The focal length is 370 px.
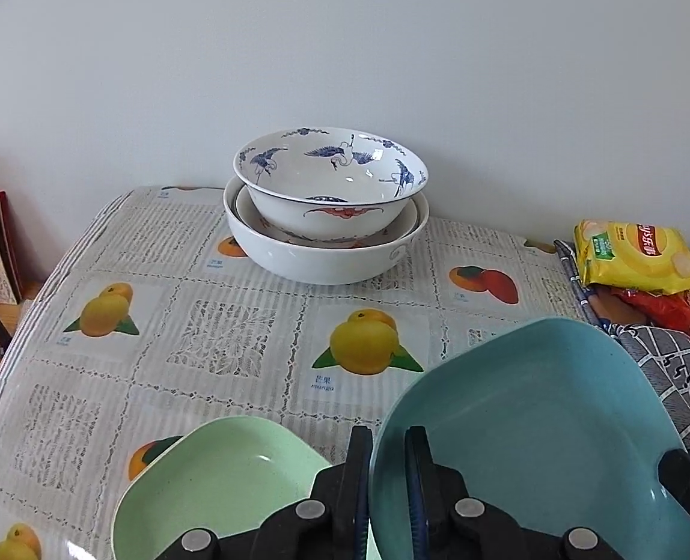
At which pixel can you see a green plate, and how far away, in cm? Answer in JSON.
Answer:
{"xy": [225, 479], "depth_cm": 19.8}

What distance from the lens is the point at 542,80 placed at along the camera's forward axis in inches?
13.93

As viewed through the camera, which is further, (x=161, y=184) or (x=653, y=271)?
(x=161, y=184)

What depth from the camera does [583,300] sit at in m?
0.39

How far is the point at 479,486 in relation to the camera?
111 millimetres

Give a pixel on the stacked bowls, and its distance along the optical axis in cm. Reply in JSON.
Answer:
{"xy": [327, 208], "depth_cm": 28.0}

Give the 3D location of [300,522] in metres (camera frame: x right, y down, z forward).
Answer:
(-0.011, 0.050, 0.065)

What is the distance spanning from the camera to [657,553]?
80 millimetres

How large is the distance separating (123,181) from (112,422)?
371 mm

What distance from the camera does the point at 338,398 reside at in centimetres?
26.3

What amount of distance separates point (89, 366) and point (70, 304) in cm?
8.9

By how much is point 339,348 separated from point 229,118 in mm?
315

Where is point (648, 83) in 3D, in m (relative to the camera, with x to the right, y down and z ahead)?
(0.382, -0.293, 0.316)

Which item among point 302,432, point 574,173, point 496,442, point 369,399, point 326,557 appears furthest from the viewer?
point 574,173

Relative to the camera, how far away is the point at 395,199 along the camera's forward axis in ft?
0.94

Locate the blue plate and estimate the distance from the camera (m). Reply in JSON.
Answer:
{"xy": [537, 443], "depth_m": 0.122}

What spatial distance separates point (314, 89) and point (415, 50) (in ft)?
0.40

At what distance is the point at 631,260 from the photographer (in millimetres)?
355

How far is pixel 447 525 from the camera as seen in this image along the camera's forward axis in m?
0.06

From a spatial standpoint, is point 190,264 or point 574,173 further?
point 574,173
